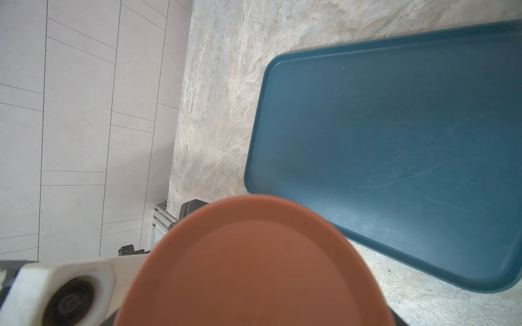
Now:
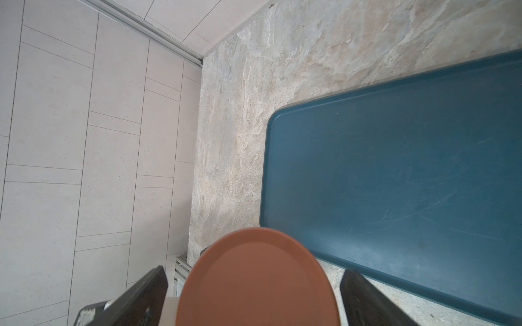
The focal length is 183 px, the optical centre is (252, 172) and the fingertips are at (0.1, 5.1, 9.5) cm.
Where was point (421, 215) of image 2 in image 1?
[403, 183]
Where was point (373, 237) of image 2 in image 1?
[353, 200]
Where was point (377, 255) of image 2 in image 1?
[353, 216]
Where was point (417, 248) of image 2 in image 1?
[392, 213]
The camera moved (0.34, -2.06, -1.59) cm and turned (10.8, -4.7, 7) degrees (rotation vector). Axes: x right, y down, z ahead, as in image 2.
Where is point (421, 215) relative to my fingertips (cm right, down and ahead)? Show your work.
Same point in image 1: (403, 183)
Lens distortion: small, but non-square pixels can throw off triangulation
Estimated depth ≈ 24.2 cm
Right of the camera ≈ 22.4 cm
Down from the camera ≈ 5.3 cm
From the fingertips = (right, down, depth) - fingertips = (22.4, 5.3, 24.2) - (0.1, 5.1, 9.5) = (22.3, 0.2, 14.7) cm
Would closing now pinch that exact spot? no
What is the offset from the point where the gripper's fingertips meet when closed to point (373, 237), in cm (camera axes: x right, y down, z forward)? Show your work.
Same point in image 1: (353, 200)
Lens distortion: small, but non-square pixels can throw off triangulation
Estimated depth ≈ 27.7 cm
Right of the camera ≈ 18.4 cm
Down from the camera ≈ 9.2 cm
From the fingertips = (right, down, depth) - fingertips = (18.4, 9.2, 27.7) - (0.1, 5.1, 9.5) = (18.3, 4.1, 18.2) cm
Would closing now pinch that exact spot? no
